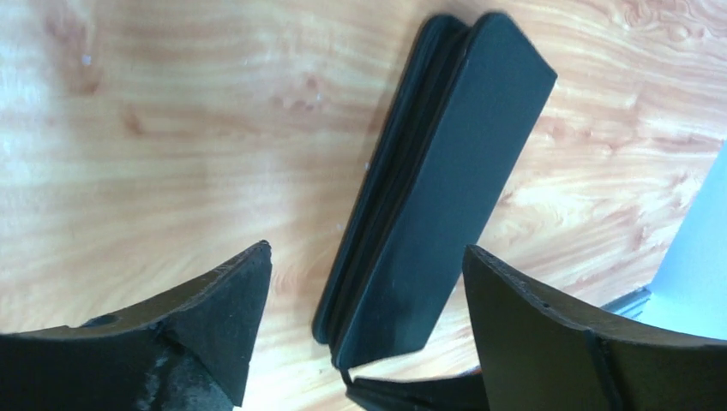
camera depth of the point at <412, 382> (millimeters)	223
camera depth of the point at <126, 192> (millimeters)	154
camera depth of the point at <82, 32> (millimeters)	127
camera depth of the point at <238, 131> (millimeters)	169
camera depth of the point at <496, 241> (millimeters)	323
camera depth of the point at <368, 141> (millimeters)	210
